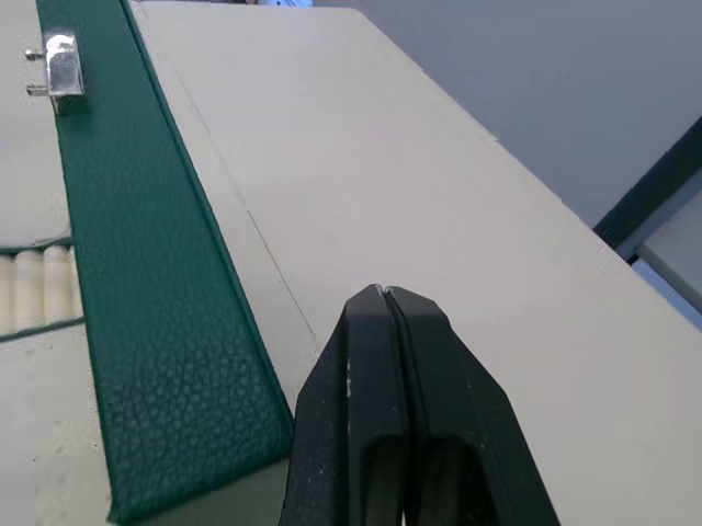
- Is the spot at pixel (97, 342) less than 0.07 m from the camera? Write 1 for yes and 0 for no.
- 0
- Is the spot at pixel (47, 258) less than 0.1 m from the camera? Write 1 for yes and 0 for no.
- 0
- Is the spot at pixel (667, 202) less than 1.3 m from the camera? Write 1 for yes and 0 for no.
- 1
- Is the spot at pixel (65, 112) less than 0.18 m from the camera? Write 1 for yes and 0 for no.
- 1
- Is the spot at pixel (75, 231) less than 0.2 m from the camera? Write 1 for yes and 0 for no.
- 1
